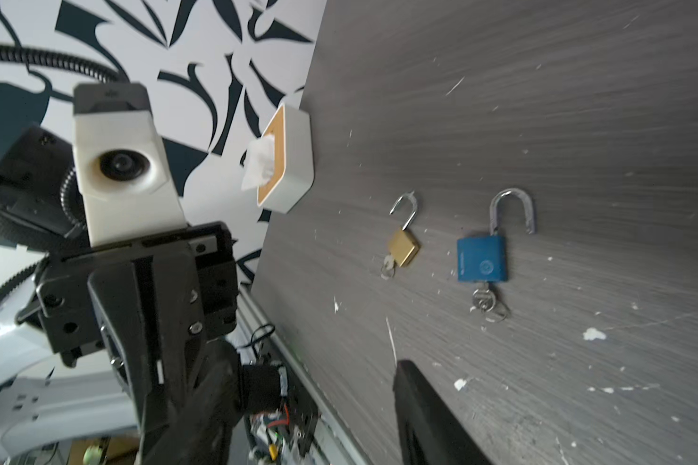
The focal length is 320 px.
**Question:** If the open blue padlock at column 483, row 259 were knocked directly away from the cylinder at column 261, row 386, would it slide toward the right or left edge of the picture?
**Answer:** Right

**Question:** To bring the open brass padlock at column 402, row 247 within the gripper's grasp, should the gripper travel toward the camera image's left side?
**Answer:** No

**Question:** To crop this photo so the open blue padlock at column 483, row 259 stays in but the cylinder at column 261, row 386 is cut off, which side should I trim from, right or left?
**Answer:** Left

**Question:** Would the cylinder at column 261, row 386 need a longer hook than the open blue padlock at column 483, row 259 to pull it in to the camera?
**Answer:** Yes

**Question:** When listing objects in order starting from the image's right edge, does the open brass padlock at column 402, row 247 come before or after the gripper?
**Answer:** Before

